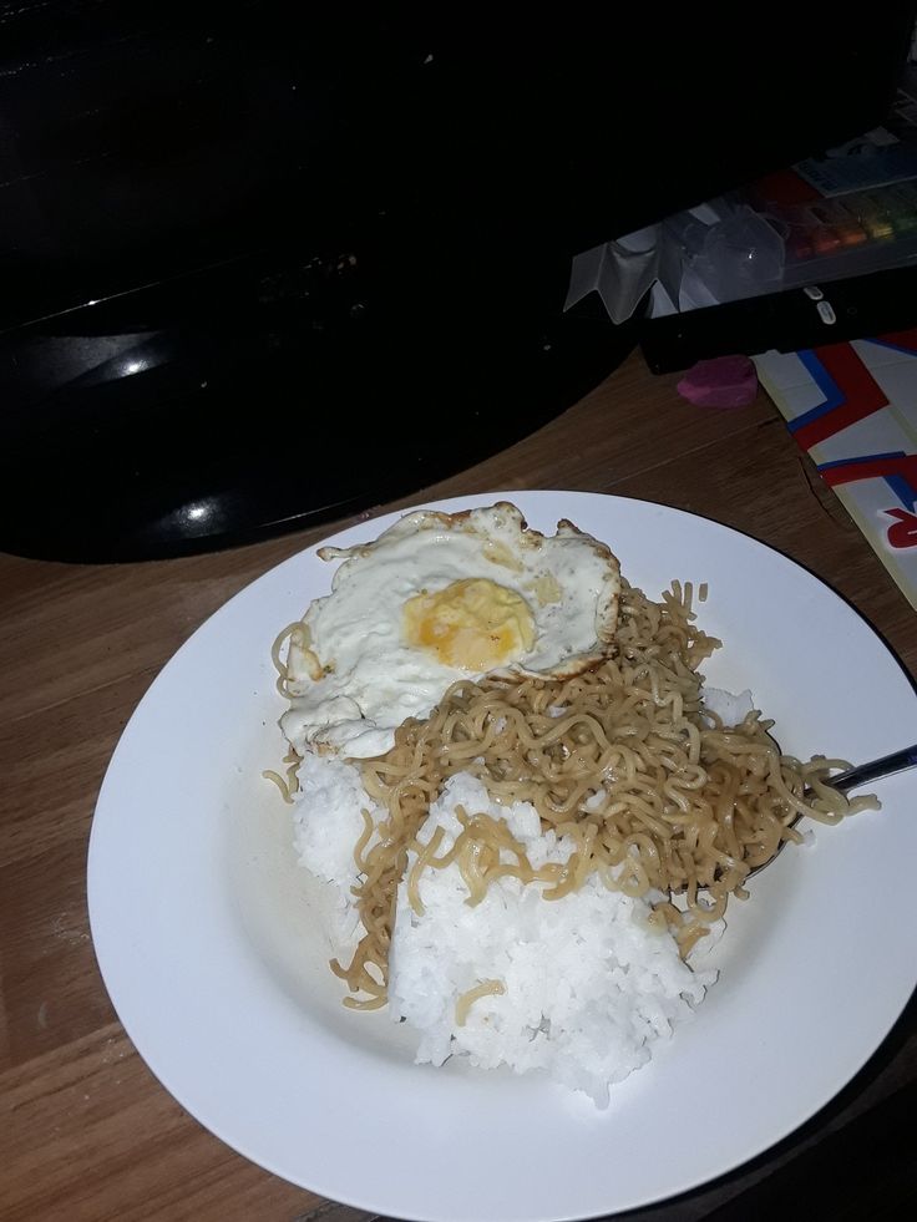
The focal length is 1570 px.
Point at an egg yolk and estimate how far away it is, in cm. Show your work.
Position in the image: (471, 624)
Endpoints: (404, 619), (533, 629)
Size in the image = sqrt((533 - 404)^2 + (629 - 619)^2) = 129 px
Actual size ≈ 3.8 cm
Distance from the camera = focal length * actual size / size in the image = 1570 * 3.8 / 129 = 46.2 cm
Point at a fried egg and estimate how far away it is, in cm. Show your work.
Position in the image: (442, 622)
Endpoints: (288, 686), (609, 552)
Size in the image = sqrt((609 - 288)^2 + (686 - 552)^2) = 348 px
Actual size ≈ 10.3 cm
Distance from the camera = focal length * actual size / size in the image = 1570 * 10.3 / 348 = 46.5 cm
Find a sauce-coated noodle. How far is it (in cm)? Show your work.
Position in the image: (591, 785)
Endpoints: (363, 837), (841, 762)
Size in the image = sqrt((841 - 363)^2 + (837 - 762)^2) = 484 px
Actual size ≈ 13.3 cm
Distance from the camera = focal length * actual size / size in the image = 1570 * 13.3 / 484 = 43.1 cm
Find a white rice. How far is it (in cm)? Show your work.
Position in the image: (512, 943)
Endpoints: (299, 805), (658, 1040)
Size in the image = sqrt((658 - 299)^2 + (1040 - 805)^2) = 429 px
Actual size ≈ 11.1 cm
Distance from the camera = focal length * actual size / size in the image = 1570 * 11.1 / 429 = 40.6 cm
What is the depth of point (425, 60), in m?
0.432
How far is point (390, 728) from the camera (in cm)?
44.6
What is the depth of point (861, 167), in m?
0.609
